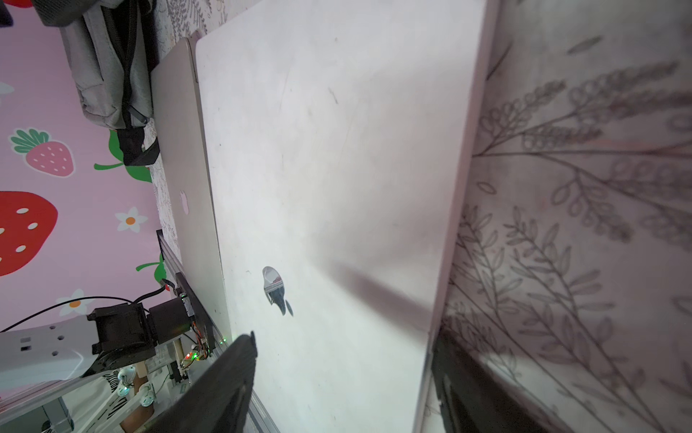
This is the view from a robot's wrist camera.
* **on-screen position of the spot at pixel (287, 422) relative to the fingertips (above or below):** below
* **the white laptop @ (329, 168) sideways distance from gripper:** 0.6 cm left
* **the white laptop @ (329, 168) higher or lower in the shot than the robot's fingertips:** higher
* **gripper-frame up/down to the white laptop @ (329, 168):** 5.6 cm up
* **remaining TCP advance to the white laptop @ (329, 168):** 4.1 cm
